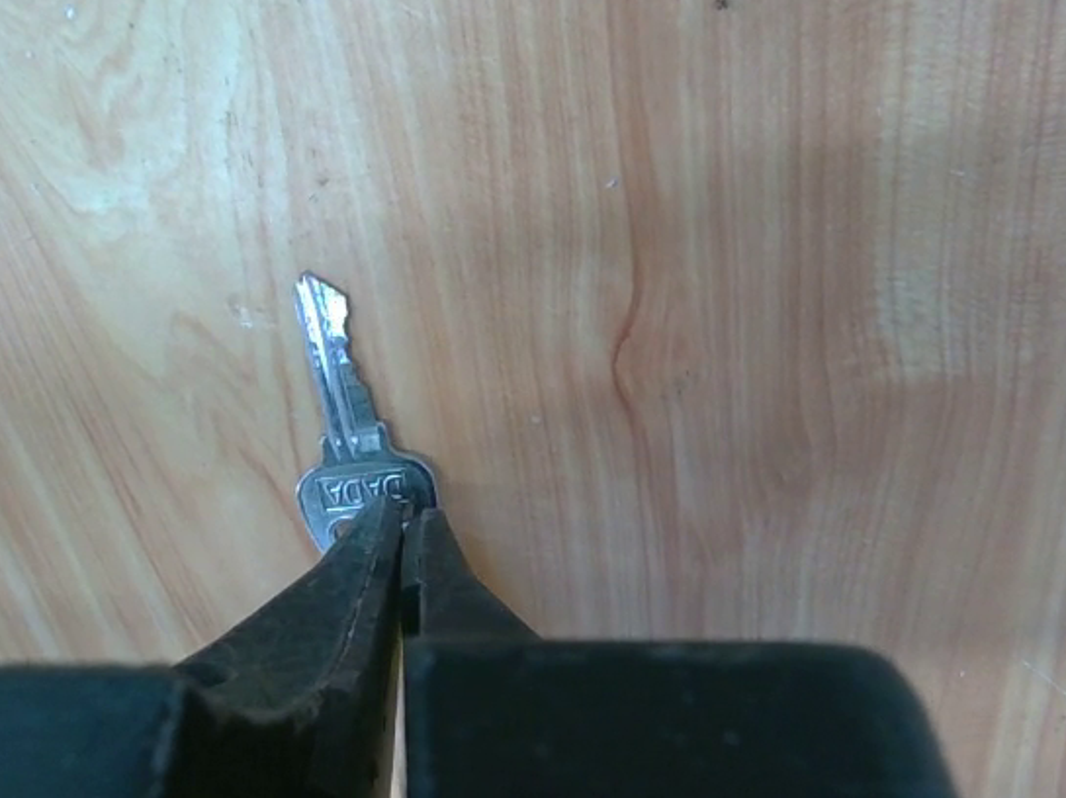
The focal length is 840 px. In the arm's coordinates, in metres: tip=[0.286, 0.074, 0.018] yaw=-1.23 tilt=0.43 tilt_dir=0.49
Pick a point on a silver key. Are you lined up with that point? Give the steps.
Silver key: pixel (362, 470)
Spot straight below the gripper: (408, 501)
Offset right in the image ≈ -0.008 m
Offset up in the image ≈ 0.007 m
Image right, in the arm's axes = (cos(yaw), sin(yaw)) = (cos(-1.23), sin(-1.23)) = (0.334, -0.942)
Image up, in the arm's axes = (-sin(yaw), cos(yaw)) = (0.942, 0.334)
Move = offset right × image right + offset up × image up = -0.008 × (0.334, -0.942) + 0.007 × (0.942, 0.334) = (0.004, 0.010) m
Goal = tip + move = (0.286, 0.074) + (0.004, 0.010) = (0.290, 0.084) m
Distance to move = √(0.004² + 0.010²) = 0.011 m
Lined up (within 0.02 m)? 0.011 < 0.02, so yes
